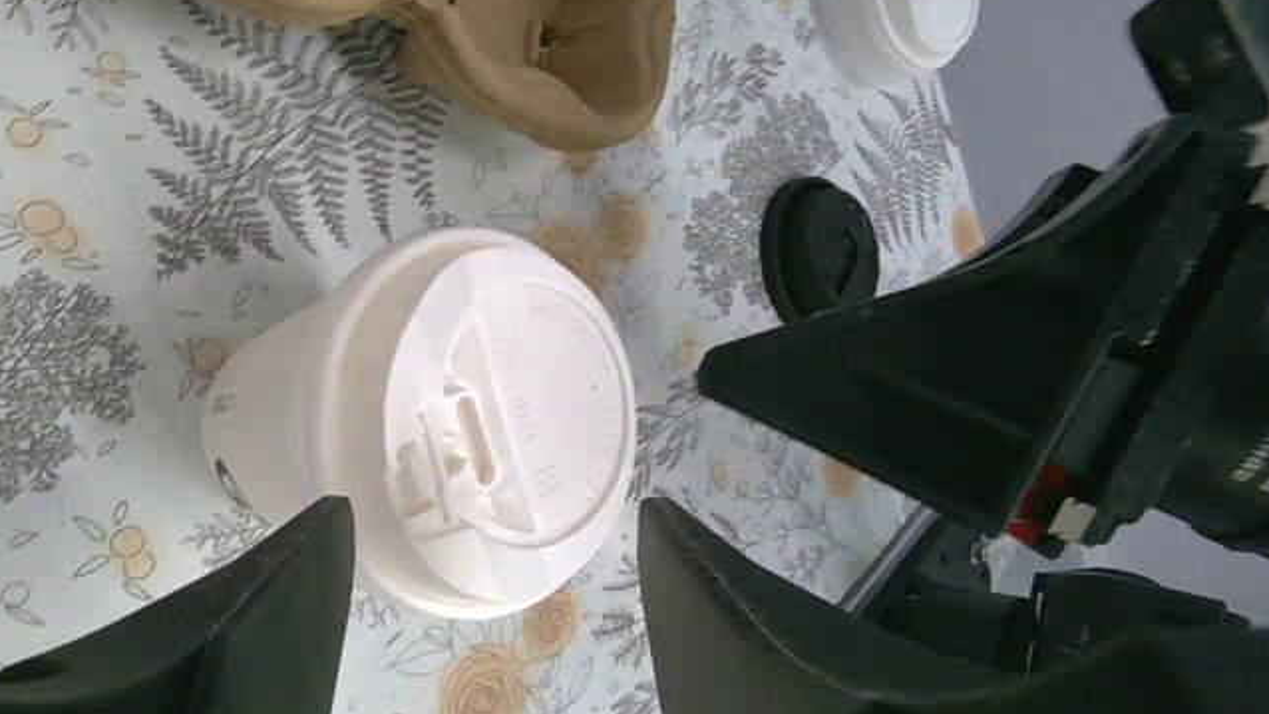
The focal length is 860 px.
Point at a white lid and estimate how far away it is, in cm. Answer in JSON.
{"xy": [510, 410], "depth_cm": 18.8}
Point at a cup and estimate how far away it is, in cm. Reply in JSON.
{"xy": [428, 400], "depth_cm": 17.0}
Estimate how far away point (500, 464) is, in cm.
18.5
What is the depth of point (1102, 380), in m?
0.196
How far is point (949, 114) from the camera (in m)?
0.573
